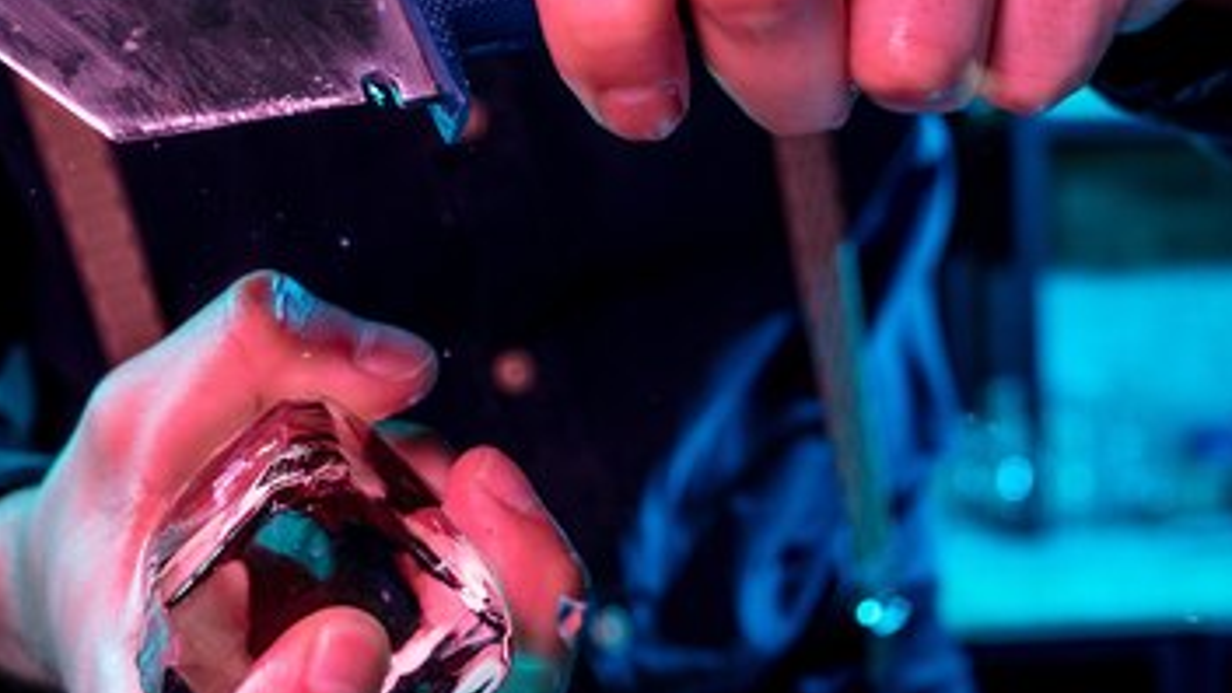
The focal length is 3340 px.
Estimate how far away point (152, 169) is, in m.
0.54
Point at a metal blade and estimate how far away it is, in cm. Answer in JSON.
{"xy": [208, 36], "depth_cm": 52.1}
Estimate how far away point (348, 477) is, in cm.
53.1
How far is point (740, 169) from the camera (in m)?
0.79
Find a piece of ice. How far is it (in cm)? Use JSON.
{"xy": [313, 561], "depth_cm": 53.1}
